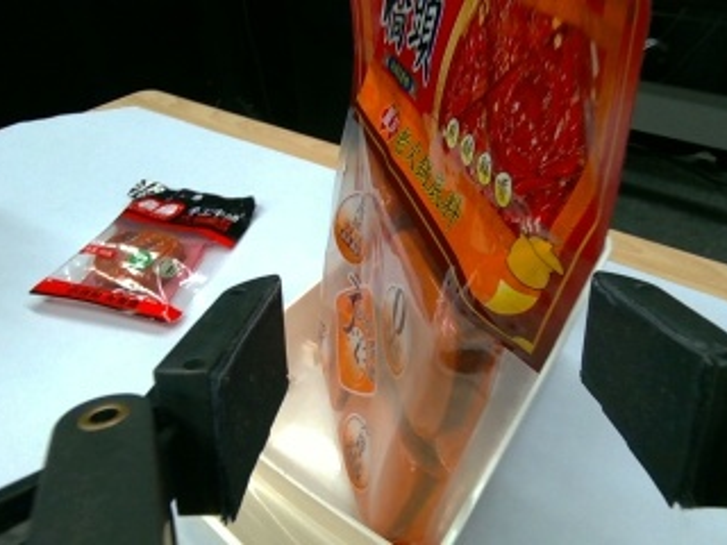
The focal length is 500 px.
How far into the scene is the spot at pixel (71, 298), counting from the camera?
35.1cm.
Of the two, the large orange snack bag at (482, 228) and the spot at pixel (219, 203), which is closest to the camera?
The large orange snack bag at (482, 228).
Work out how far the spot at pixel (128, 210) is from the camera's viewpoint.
42.8cm.
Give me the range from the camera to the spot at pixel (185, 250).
39.2cm.
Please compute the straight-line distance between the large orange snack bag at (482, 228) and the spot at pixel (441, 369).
4.5cm.
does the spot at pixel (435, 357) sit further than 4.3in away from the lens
Yes.
